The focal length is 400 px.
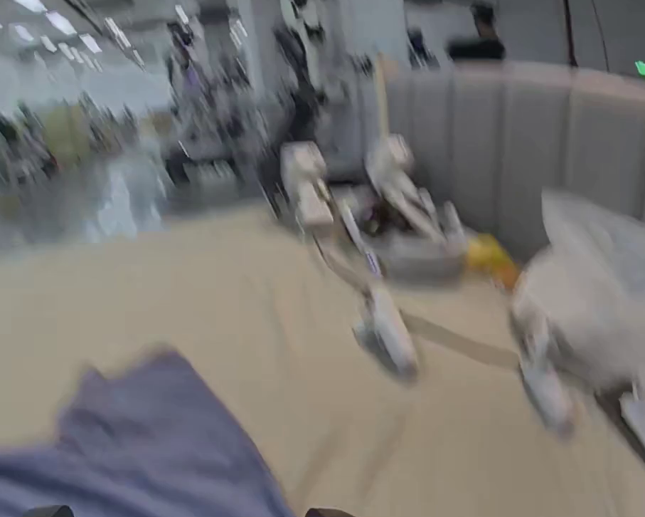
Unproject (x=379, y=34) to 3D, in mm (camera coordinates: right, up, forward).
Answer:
(523, 1660, 2811)

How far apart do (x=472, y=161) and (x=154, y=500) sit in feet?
2.833

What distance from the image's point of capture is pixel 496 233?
0.833 metres

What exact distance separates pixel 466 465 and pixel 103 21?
25.304 feet

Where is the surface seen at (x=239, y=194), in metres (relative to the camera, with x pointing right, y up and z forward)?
(-0.700, 0.570, 3.474)

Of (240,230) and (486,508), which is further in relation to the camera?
(240,230)

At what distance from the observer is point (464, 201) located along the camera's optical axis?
3.013ft

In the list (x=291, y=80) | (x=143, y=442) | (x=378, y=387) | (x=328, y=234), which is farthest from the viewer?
(x=291, y=80)

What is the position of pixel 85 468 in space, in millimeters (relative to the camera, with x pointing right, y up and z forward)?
(-234, -214, 321)

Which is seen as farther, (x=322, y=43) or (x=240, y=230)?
(x=322, y=43)

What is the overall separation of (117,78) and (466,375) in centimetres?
720.9

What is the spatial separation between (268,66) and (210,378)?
19.131 feet

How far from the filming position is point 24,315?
60.8 centimetres

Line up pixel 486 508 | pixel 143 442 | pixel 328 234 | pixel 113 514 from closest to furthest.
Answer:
pixel 113 514
pixel 486 508
pixel 143 442
pixel 328 234

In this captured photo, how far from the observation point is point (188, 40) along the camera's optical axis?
360.3cm

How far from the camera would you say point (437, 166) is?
984 millimetres

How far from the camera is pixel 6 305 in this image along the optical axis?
0.653 m

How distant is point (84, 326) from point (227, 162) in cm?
351.3

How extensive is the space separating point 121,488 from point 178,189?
3889 mm

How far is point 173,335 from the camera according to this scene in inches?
21.95

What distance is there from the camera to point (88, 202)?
383.1cm

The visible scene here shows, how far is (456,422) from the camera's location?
419 mm

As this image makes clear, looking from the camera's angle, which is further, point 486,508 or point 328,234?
point 328,234
